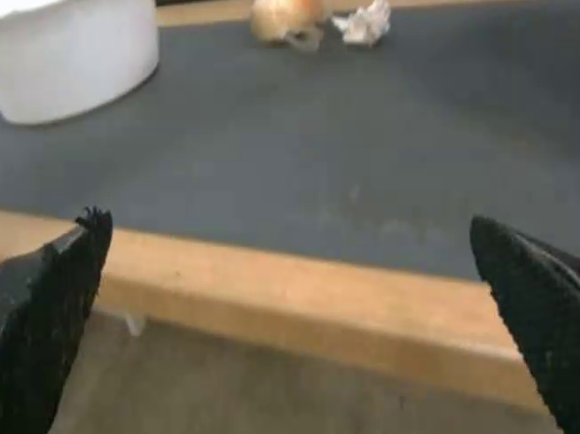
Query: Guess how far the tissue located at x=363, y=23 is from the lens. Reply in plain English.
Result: From the viewpoint of this photo, the tissue located at x=363, y=23 is 44.3 cm away.
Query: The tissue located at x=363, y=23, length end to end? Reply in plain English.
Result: In real life, the tissue located at x=363, y=23 is about 5.2 cm long.
